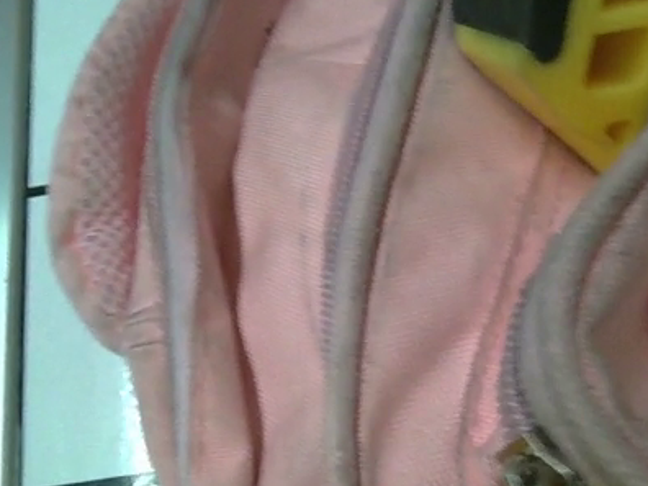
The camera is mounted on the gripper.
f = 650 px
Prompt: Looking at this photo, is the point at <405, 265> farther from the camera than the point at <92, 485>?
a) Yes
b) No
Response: b

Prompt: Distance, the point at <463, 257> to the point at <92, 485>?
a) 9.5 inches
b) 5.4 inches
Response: b

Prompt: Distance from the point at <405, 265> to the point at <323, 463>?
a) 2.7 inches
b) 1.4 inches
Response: b

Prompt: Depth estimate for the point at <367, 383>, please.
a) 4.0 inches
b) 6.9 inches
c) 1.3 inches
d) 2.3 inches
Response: a

